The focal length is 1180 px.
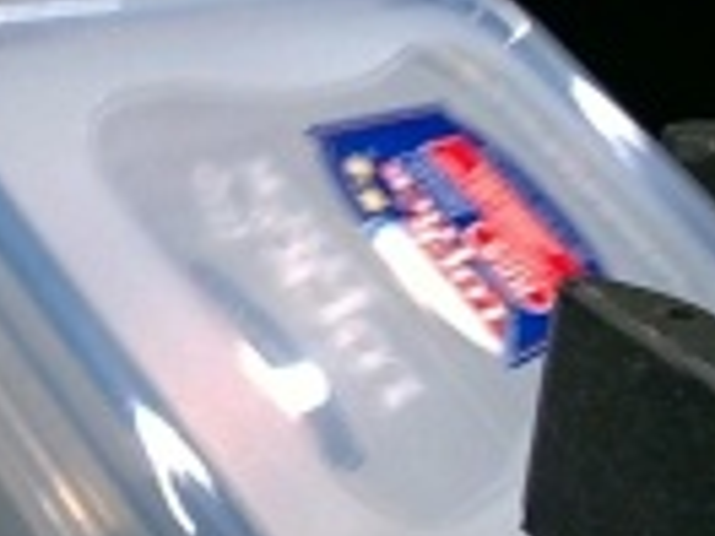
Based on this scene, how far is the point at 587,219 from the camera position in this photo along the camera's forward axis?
0.203 meters

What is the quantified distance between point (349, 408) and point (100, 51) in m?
0.064

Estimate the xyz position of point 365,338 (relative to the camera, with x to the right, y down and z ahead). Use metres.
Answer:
(0.001, 0.010, 0.164)

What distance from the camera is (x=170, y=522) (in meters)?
0.112

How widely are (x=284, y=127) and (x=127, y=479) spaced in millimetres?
81

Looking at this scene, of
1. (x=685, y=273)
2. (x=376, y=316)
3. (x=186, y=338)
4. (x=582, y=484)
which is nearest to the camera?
(x=582, y=484)

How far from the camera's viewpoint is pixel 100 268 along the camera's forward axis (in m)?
0.135

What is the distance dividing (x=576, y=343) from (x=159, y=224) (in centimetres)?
6.4

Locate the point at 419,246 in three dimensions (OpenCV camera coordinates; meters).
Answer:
(0.009, -0.003, 0.183)

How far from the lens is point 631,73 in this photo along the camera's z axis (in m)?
1.444

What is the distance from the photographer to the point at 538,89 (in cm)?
22.0

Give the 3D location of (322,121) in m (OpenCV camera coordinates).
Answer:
(-0.006, -0.023, 0.189)

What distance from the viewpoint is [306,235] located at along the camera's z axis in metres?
0.171

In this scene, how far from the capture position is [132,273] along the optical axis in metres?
0.140

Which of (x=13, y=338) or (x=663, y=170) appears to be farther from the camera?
(x=663, y=170)

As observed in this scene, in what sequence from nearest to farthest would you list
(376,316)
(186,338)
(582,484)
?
(582,484) < (186,338) < (376,316)

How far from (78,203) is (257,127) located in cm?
4.3

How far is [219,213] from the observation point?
0.535 feet

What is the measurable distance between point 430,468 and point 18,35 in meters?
0.081

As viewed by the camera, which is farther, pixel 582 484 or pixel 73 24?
pixel 73 24

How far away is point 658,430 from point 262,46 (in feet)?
0.378

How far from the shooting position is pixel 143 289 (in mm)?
139

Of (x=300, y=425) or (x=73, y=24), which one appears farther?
(x=73, y=24)
